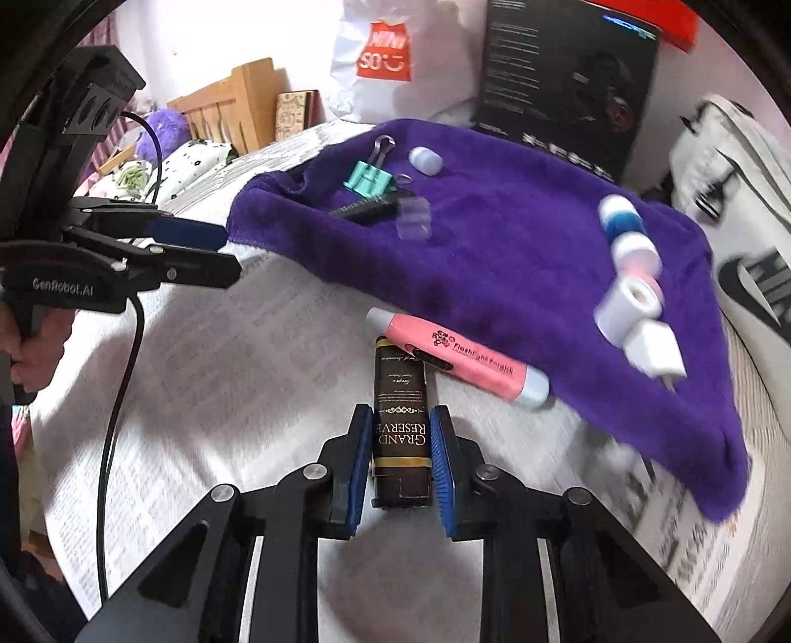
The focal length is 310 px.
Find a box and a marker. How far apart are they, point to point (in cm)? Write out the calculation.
Box: at (401, 401), depth ≈ 12.1 cm
Marker: at (460, 359), depth ≈ 12.6 cm
Offset across the image ≈ 3.0 cm
Depth offset = 12.6 − 12.1 = 0.5 cm
Distance = √(offset across the image² + depth offset²) = √(3.0² + 0.5²) = 3.0 cm
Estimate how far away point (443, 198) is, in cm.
22.4
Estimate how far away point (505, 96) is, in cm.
27.8
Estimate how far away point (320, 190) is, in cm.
22.0
